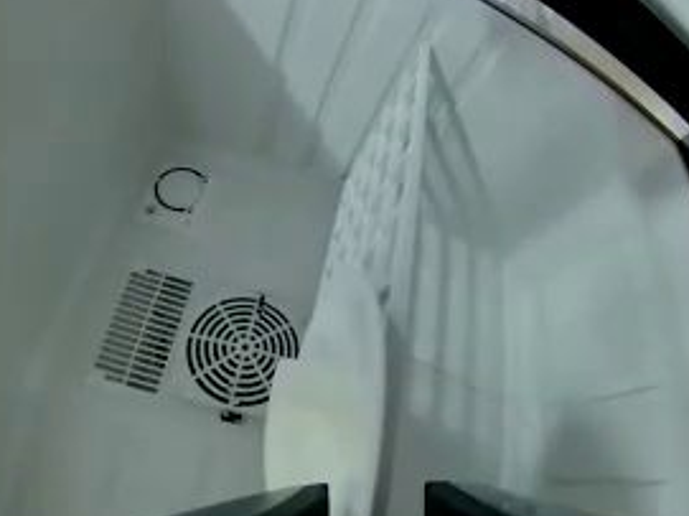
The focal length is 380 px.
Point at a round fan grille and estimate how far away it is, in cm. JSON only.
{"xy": [240, 346], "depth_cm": 27.7}
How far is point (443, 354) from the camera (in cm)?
35.2
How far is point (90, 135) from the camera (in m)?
0.21
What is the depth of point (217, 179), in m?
0.32
